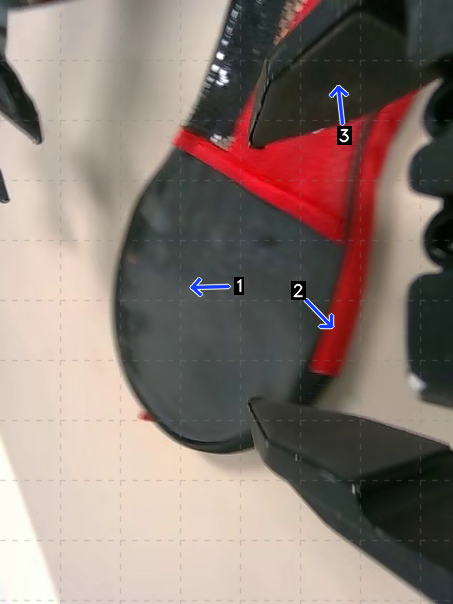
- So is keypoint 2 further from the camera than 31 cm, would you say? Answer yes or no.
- No
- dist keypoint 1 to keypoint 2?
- Approximately 9.2 cm
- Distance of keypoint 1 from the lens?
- Approximately 21.8 cm
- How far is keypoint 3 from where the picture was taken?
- Approximately 7.4 cm
